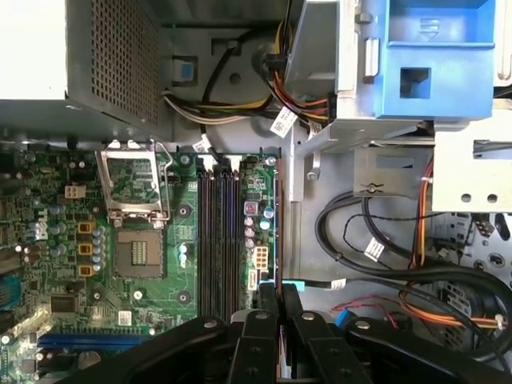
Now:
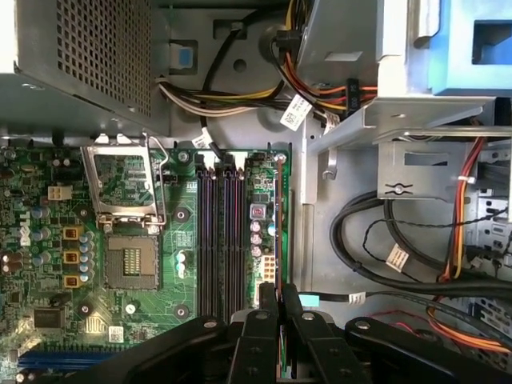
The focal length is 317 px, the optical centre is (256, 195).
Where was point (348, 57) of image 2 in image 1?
[327, 75]
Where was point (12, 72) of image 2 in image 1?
[63, 98]
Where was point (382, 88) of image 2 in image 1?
[340, 112]
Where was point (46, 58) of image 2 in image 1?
[84, 85]
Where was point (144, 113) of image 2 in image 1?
[152, 122]
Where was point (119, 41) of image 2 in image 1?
[134, 63]
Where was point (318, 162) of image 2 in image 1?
[304, 164]
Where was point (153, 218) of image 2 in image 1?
[158, 214]
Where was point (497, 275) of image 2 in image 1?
[459, 263]
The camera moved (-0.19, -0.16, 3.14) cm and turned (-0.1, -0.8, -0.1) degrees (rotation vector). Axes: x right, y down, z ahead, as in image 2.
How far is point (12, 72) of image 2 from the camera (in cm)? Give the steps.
In image 1: (63, 98)
Lens distortion: small
Corrected for the turn = (63, 98) rotated by (0.1, 0.8, 0.1) degrees = (69, 98)
Parallax in x = 69 − 12 = 57 px
Pixels from centre = 69 − 256 = -187 px
Depth = (focal length × move right − pixels from centre × move ahead) / parallax = (317 × (-0.19) − (-187) × 3.14) / 57 = (-60.23 − (-587.18)) / 57 = 526.95 / 57 = 9.2 cm
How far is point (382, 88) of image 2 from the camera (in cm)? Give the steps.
In image 1: (340, 112)
Lens distortion: small
Corrected for the turn = (340, 112) rotated by (0.1, 0.8, 0.1) degrees = (345, 111)
Parallax in x = 345 − 382 = -37 px
Pixels from centre = 345 − 256 = 89 px
Depth = (focal length × move right − pixels from centre × move ahead) / parallax = (317 × (-0.19) − 89 × 3.14) / (-37) = (-60.23 − 279.46) / (-37) = -339.69 / (-37) = 9.2 cm
